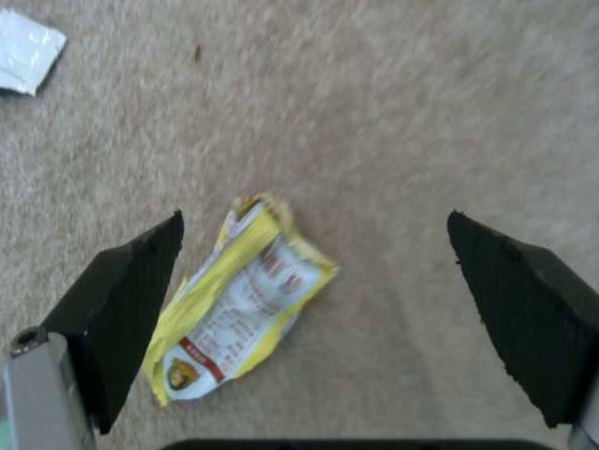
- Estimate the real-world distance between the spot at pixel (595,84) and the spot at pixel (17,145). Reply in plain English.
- Around 0.367 metres, point to point.
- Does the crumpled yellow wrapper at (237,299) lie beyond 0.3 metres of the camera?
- No.
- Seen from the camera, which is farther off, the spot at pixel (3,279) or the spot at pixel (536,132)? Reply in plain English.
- The spot at pixel (3,279).
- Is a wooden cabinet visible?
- No.
